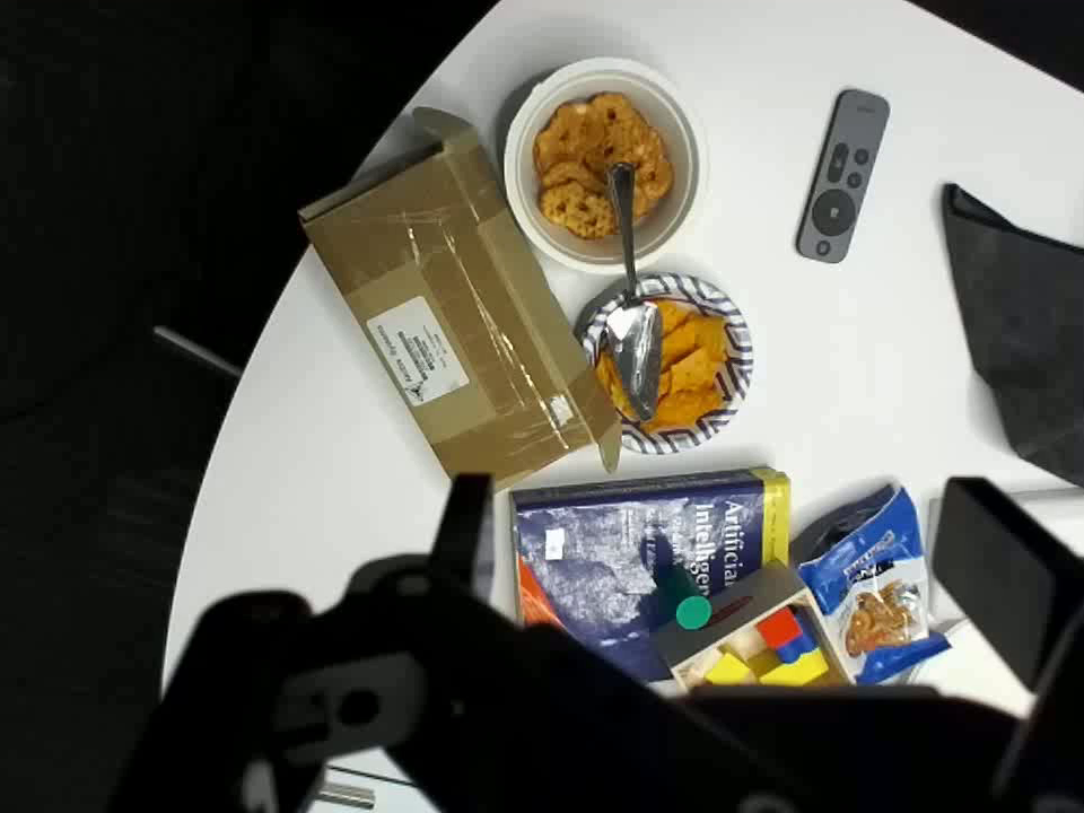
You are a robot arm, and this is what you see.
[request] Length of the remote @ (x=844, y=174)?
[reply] approximately 14.0 cm
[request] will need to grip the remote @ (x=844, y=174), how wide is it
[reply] approximately 4.8 cm
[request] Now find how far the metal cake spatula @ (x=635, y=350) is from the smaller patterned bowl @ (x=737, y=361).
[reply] approximately 9.0 cm
